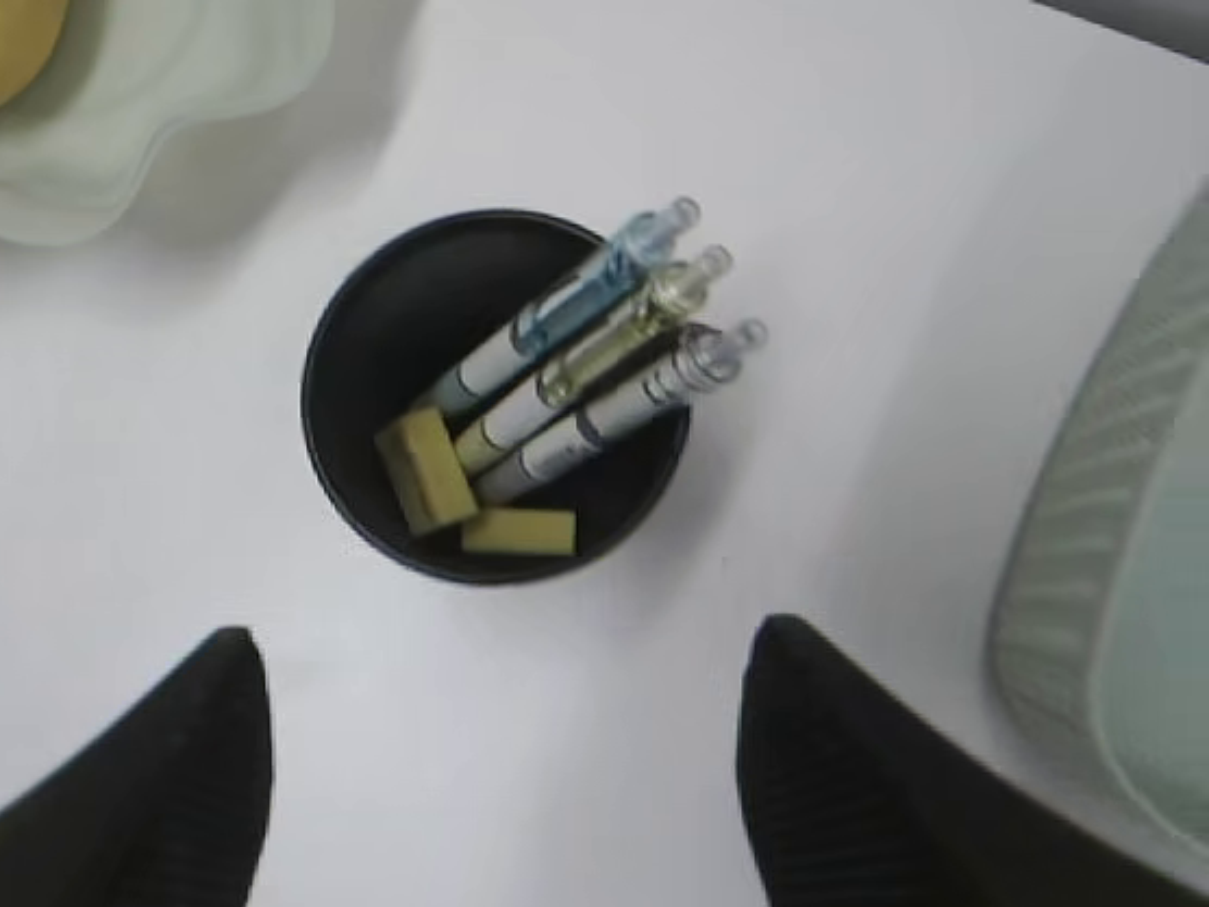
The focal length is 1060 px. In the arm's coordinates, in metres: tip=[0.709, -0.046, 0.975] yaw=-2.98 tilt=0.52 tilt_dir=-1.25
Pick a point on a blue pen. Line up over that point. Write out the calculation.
Blue pen: pixel (616, 270)
Where the gripper would land: (554, 627)
Gap right in the image ≈ 0.016 m
Gap up in the image ≈ 0.077 m
Image right, in the arm's axes = (cos(yaw), sin(yaw)) = (cos(-2.98), sin(-2.98)) = (-0.987, -0.161)
Image up, in the arm's axes = (-sin(yaw), cos(yaw)) = (0.161, -0.987)
Move = gap right · image right + gap up · image up = 0.016 · (-0.987, -0.161) + 0.077 · (0.161, -0.987) = (-0.003, -0.079) m
Goal = tip + move = (0.709, -0.046) + (-0.003, -0.079) = (0.706, -0.125) m
Distance to move = √((-0.003)² + (-0.079)²) = 0.079 m
Lined up before moving (within 0.02 m)? 0.079 ≥ 0.02, so no
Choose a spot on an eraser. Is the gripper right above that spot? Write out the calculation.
Eraser: pixel (501, 531)
Where the gripper would land: (554, 627)
Gap right in the image ≈ -0.014 m
Gap up in the image ≈ 0.027 m
Image right, in the arm's axes = (cos(yaw), sin(yaw)) = (cos(-2.98), sin(-2.98)) = (-0.987, -0.161)
Image up, in the arm's axes = (-sin(yaw), cos(yaw)) = (0.161, -0.987)
Move = gap right · image right + gap up · image up = -0.014 · (-0.987, -0.161) + 0.027 · (0.161, -0.987) = (0.018, -0.024) m
Goal = tip + move = (0.709, -0.046) + (0.018, -0.024) = (0.727, -0.070) m
Distance to move = √(0.018² + (-0.024)²) = 0.030 m
Lined up (within 0.02 m)? 0.030 ≥ 0.02, so no
